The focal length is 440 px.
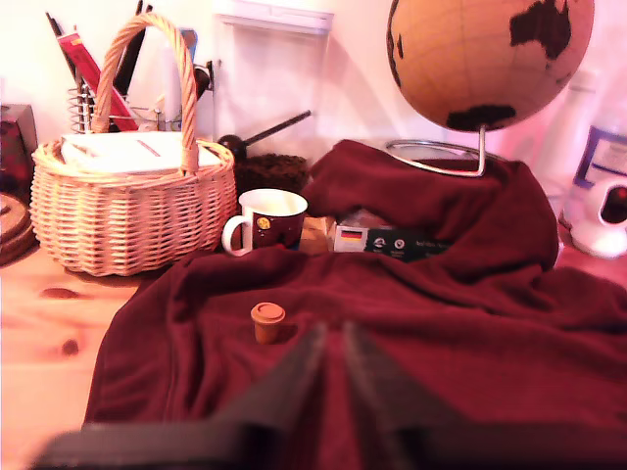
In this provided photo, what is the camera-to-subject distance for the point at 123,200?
0.432 meters

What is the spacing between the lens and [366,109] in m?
0.741

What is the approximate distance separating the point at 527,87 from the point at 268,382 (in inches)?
20.74

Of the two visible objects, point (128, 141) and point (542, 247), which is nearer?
point (128, 141)

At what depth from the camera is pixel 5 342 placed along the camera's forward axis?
38.1cm

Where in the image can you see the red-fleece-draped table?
(411, 362)

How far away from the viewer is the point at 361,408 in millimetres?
98

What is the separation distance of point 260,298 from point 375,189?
0.190 metres

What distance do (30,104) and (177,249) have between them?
1.212 feet

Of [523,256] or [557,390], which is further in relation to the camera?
[523,256]

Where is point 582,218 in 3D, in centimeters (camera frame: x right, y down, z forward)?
(43.3, -3.3, 72.4)

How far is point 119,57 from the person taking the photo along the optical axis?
0.502 m

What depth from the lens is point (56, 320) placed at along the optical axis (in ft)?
1.356

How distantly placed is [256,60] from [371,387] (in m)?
0.662

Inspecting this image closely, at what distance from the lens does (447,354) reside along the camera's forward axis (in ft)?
1.419

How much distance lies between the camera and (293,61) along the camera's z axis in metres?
0.682

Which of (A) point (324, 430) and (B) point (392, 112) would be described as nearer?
(A) point (324, 430)

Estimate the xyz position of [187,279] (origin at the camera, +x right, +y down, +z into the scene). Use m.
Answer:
(-0.126, 0.040, 0.434)
